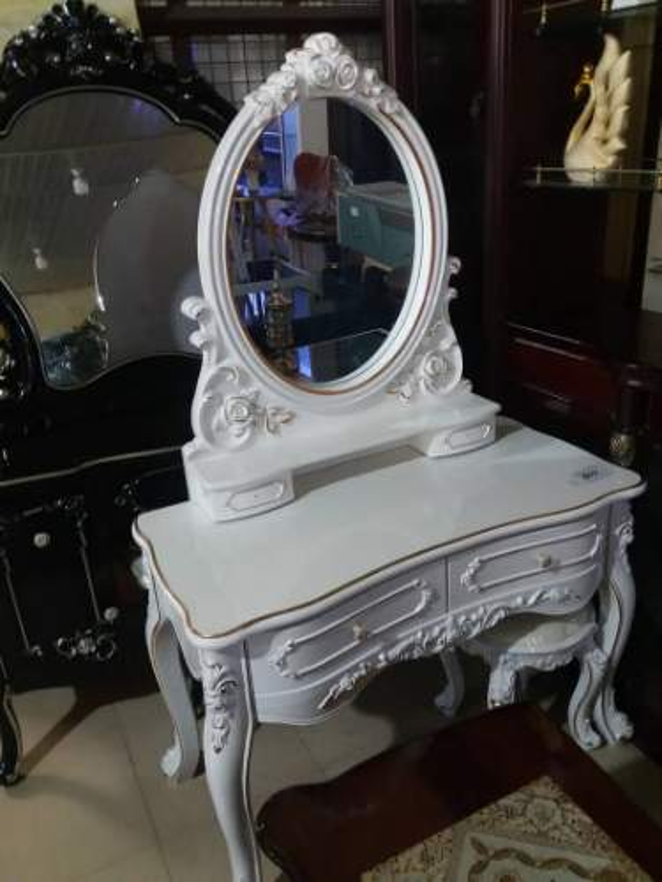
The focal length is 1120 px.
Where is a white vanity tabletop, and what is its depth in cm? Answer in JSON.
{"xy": [366, 526], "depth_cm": 213.1}
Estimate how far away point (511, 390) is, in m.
2.68
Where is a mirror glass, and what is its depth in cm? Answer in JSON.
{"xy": [320, 240], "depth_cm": 224.2}
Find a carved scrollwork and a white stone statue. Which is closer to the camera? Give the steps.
Carved scrollwork: pixel (443, 637), depth ≈ 214.1 cm
White stone statue: pixel (601, 119), depth ≈ 242.1 cm
Compare the depths: 214.1 < 242.1
Closer to the camera: carved scrollwork
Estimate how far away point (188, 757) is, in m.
2.55
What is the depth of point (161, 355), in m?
2.53
